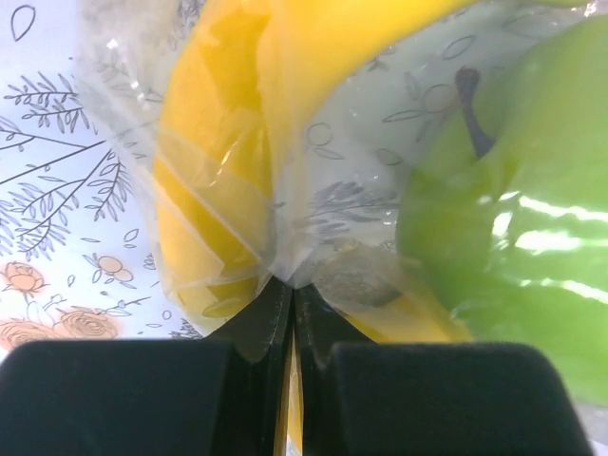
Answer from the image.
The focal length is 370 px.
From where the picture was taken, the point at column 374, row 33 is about 9.6 cm away.
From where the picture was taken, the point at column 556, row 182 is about 11.3 cm away.
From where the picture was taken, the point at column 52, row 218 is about 14.4 cm away.
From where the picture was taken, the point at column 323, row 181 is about 12.7 cm away.
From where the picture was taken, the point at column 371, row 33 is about 9.6 cm away.
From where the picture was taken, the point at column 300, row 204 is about 13.2 cm away.
